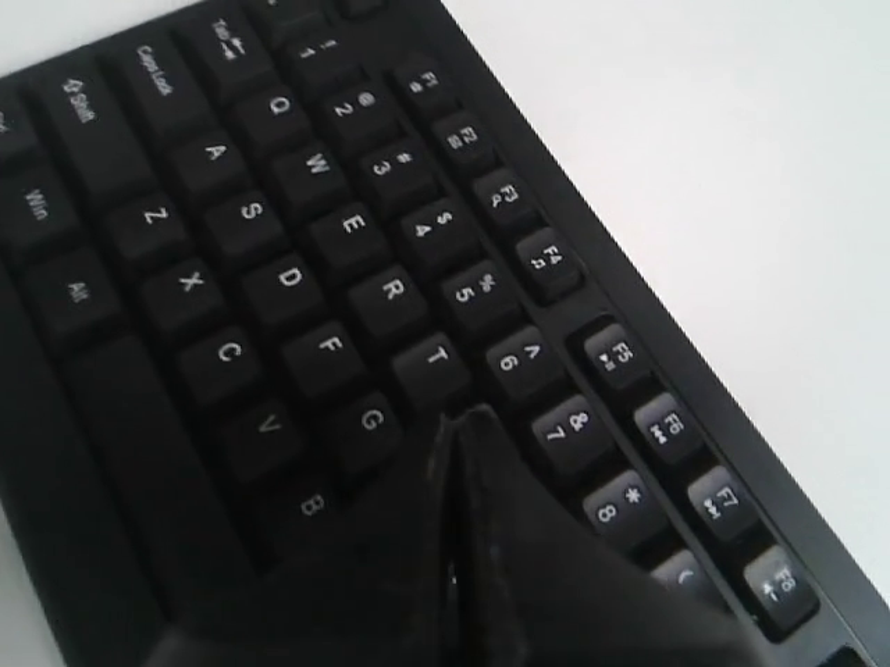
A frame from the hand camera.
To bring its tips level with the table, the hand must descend 4.2 centimetres.
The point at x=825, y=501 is 0.0 centimetres above the table.
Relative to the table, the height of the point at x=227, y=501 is 1.7 centimetres.
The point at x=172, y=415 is 1.7 centimetres above the table.
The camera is 16.5 centimetres above the table.
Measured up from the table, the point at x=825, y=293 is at 0.0 centimetres.
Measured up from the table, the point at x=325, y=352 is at 2.0 centimetres.
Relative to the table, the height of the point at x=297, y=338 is 1.9 centimetres.
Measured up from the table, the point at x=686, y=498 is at 2.5 centimetres.
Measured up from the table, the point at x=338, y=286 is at 1.8 centimetres.
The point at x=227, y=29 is 1.7 centimetres above the table.
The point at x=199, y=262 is 1.8 centimetres above the table.
